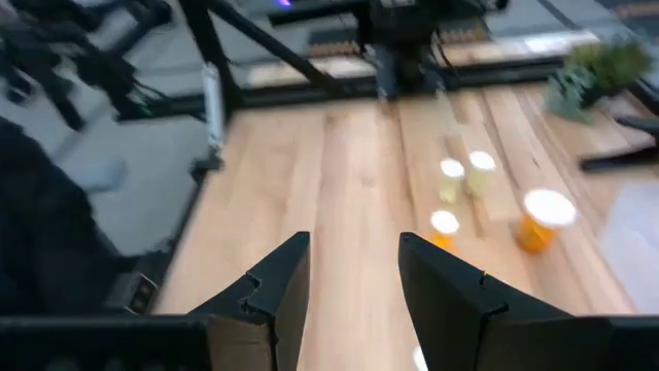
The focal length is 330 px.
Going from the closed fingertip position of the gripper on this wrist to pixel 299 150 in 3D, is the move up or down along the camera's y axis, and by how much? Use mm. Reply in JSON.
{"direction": "up", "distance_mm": 83}

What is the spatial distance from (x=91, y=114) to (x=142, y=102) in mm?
104

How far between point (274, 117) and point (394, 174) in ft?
0.928

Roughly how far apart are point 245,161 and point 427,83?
1.201 ft

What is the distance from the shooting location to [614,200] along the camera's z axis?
42.3 cm

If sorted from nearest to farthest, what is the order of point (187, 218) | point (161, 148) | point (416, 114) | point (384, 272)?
1. point (384, 272)
2. point (187, 218)
3. point (416, 114)
4. point (161, 148)

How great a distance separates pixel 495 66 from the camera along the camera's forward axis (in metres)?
0.640

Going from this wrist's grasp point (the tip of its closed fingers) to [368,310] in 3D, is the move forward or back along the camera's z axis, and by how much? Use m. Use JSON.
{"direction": "forward", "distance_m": 0.266}

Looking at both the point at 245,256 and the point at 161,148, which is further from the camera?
the point at 161,148

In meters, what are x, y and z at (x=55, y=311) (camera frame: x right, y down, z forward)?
(-0.307, 0.139, 0.372)

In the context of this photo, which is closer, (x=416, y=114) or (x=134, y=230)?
(x=134, y=230)

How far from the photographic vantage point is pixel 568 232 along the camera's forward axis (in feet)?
1.322

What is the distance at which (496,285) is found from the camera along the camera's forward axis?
0.225ft

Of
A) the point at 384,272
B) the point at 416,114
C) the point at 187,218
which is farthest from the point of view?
the point at 416,114

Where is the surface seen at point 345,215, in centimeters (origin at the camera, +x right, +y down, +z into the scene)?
(2.5, 3.9, 47.0)

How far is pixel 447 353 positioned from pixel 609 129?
0.608 meters

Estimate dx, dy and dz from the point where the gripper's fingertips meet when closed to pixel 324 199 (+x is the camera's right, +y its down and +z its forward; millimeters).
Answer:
(-15, -2, 388)

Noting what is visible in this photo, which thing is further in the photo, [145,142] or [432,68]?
[145,142]

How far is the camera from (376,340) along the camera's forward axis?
35.1 centimetres

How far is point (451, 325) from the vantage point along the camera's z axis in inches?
2.81

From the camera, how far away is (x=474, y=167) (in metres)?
0.423

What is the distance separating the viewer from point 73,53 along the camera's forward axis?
52.6cm

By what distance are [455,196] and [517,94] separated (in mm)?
286

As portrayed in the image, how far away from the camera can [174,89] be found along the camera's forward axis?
0.764 m

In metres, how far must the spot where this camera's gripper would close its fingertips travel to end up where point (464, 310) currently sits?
0.047

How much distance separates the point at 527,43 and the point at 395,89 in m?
0.319

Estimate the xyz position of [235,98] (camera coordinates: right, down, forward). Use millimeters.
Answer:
(-189, -183, 681)
